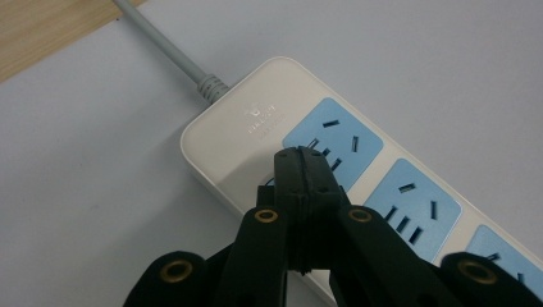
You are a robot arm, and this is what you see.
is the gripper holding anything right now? Nothing visible in the jaws, they look closed, though I can't tell if the tips are touching what's below.
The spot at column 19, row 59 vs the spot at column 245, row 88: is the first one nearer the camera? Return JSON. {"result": false}
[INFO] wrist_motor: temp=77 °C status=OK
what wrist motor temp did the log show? 77 °C
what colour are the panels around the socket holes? light blue
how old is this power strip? Can't tell its age from a photo.
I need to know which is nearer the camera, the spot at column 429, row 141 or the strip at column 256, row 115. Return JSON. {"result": "strip at column 256, row 115"}
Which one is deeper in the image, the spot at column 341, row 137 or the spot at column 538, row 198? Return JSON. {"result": "spot at column 538, row 198"}
